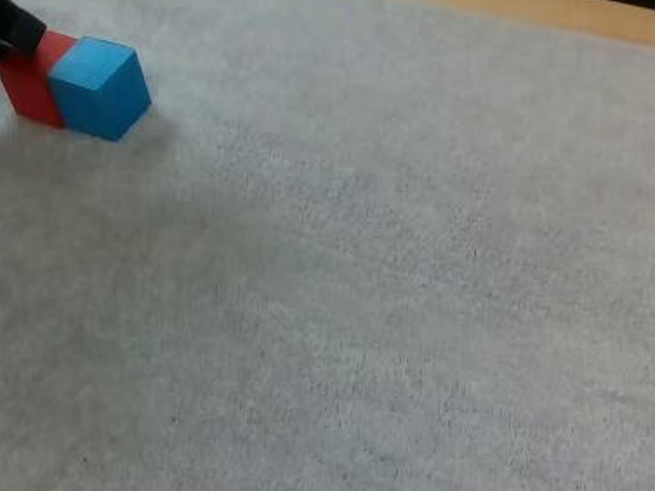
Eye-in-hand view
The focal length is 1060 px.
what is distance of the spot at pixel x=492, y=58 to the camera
approximately 63.8 centimeters
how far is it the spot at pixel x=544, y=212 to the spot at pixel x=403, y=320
approximately 9.7 centimeters
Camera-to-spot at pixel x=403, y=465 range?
approximately 46.4 centimeters
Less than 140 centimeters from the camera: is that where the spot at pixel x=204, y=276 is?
yes
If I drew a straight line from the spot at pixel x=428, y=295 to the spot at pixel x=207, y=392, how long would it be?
approximately 11.9 centimeters
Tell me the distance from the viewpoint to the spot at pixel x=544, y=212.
approximately 55.2 centimeters
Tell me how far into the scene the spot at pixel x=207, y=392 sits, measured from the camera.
approximately 50.3 centimeters
